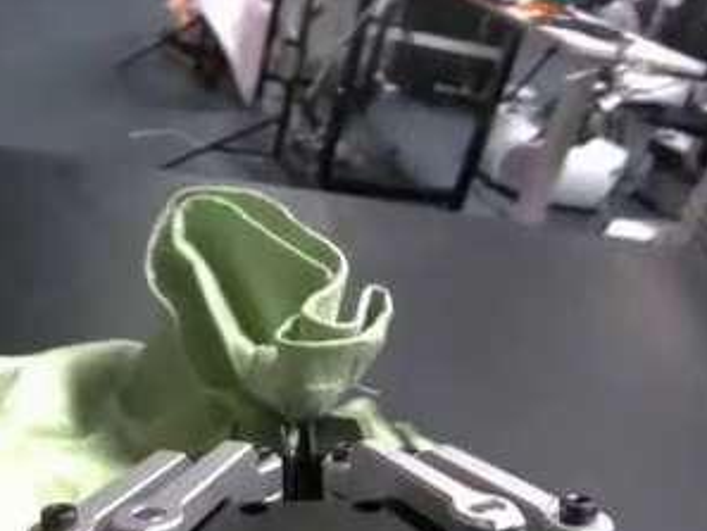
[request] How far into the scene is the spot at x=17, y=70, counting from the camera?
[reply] about 2.94 m
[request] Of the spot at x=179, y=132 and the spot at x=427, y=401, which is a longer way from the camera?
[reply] the spot at x=179, y=132
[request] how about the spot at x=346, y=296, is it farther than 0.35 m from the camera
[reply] yes
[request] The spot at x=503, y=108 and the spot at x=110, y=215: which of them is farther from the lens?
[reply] the spot at x=503, y=108
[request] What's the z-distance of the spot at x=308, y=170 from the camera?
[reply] about 2.60 m
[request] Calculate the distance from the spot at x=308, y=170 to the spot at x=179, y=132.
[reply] about 0.55 m
